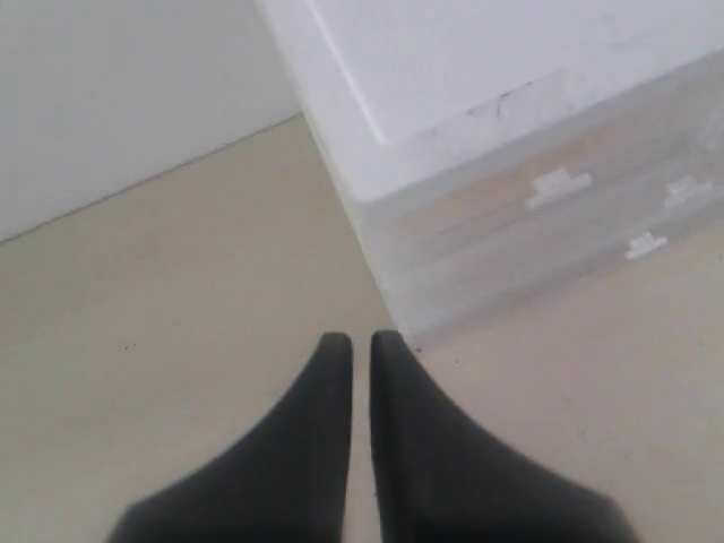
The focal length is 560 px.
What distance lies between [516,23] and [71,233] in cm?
45.7

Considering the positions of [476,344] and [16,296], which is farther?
[16,296]

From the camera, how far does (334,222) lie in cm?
48.1

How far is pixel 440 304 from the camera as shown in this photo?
35.9 centimetres

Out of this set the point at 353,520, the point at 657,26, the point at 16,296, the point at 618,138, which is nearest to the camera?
the point at 657,26

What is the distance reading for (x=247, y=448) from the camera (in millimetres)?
72

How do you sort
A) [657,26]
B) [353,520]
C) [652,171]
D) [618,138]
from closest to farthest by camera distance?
[657,26] < [618,138] < [652,171] < [353,520]

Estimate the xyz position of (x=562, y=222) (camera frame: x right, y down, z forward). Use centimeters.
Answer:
(11.4, -1.4, 31.5)

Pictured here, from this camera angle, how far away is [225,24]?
16.03 inches

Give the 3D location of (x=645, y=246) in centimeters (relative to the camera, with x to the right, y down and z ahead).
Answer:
(20.7, 0.0, 40.7)

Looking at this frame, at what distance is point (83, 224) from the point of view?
0.532 metres

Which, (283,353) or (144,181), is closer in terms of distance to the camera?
(283,353)

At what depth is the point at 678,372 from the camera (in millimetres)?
379

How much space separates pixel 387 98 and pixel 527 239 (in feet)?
0.450

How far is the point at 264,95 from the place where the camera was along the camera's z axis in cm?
48.0

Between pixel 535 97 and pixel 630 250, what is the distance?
0.781 ft

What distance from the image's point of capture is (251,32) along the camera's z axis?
421 mm

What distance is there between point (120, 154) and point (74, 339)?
164 millimetres

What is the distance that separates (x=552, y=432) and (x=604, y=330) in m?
0.082

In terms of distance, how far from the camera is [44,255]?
0.526m

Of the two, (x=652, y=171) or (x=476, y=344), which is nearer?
(x=652, y=171)

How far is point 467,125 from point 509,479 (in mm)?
168

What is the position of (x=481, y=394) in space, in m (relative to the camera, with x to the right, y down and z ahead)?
(0.086, 0.105, 0.397)
